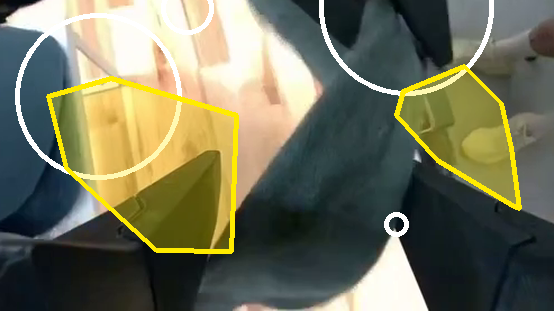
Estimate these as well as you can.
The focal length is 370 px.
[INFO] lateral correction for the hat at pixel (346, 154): Right 0.6 cm.
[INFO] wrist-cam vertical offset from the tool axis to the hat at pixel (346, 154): Up 2.0 cm.
